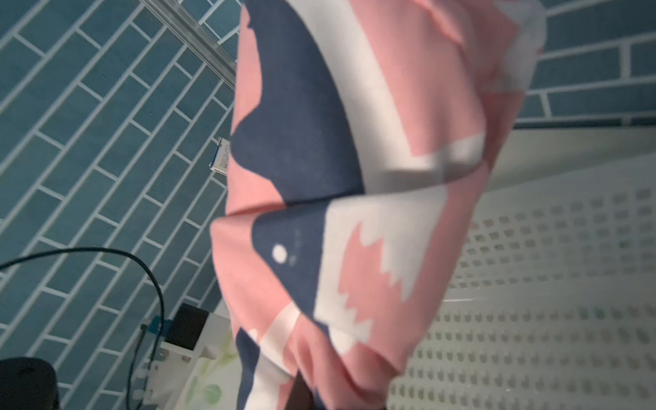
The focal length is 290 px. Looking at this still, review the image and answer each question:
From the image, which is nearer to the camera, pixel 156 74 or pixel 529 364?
pixel 529 364

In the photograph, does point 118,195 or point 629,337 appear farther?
point 118,195

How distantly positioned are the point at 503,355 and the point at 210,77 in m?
0.58

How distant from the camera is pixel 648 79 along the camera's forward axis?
0.791ft

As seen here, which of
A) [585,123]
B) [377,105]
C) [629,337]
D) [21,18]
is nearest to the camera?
[377,105]

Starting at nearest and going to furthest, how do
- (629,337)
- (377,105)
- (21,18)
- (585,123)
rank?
(377,105), (629,337), (585,123), (21,18)

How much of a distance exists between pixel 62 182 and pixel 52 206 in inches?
1.39

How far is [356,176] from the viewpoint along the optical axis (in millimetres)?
63

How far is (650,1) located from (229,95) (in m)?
0.57

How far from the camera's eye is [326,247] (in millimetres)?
62

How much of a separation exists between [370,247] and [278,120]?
34 mm

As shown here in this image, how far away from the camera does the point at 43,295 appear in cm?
43.9

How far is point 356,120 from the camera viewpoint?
0.06 m

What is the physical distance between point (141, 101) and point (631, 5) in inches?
23.41

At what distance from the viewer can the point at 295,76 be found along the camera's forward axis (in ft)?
0.21

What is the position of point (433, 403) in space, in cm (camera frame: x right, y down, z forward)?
(9.5, 16.6, 27.3)

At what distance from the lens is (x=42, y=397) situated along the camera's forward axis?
16.8 centimetres

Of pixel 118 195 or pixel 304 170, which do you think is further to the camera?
pixel 118 195

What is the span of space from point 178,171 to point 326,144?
0.55 metres

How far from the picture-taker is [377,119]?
0.06 metres

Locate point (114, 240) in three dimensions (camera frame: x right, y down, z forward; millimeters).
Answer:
(-355, 54, 483)

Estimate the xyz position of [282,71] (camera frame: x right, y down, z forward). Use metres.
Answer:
(-0.010, -0.028, 0.064)

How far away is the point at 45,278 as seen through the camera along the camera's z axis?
17.20 inches
